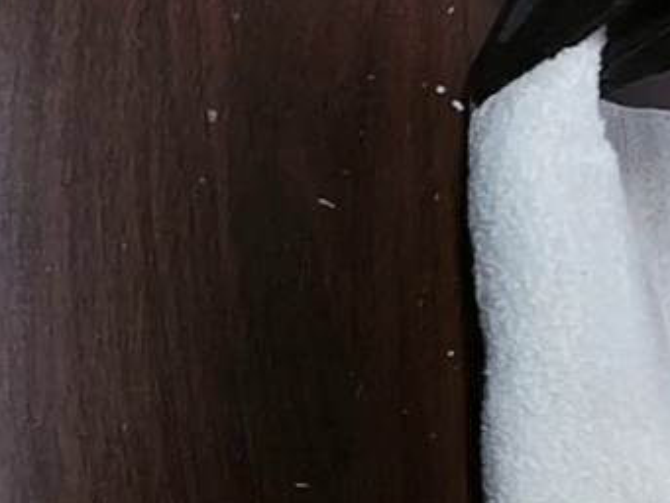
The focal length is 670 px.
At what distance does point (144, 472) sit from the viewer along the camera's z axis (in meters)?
0.128

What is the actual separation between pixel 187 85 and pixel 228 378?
6.7cm

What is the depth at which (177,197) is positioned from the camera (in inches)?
5.66

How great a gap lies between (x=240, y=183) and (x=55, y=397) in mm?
62

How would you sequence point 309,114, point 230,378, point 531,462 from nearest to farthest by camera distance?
point 531,462 → point 230,378 → point 309,114

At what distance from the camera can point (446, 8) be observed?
0.187 metres

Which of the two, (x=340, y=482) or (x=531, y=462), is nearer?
(x=531, y=462)

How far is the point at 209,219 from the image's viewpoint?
146 millimetres

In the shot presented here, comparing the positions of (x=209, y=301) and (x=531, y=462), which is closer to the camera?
(x=531, y=462)

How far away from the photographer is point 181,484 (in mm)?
130

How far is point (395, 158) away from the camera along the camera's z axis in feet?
0.552

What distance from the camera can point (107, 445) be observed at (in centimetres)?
12.6

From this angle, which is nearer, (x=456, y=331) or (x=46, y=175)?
(x=46, y=175)

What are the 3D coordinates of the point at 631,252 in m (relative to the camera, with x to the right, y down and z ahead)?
(0.063, 0.000, 0.133)

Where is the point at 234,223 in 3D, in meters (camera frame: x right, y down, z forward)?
(-0.022, -0.006, 0.148)

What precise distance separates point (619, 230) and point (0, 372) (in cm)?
13.2

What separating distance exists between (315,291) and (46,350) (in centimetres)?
6.1

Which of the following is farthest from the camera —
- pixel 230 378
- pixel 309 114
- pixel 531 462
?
pixel 309 114

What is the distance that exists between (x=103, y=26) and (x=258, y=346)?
0.082 meters

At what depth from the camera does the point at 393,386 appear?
0.154m

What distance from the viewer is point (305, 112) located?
6.33 inches

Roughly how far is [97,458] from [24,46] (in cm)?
9.0

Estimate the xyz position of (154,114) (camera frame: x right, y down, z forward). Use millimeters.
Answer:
(-41, -31, 146)
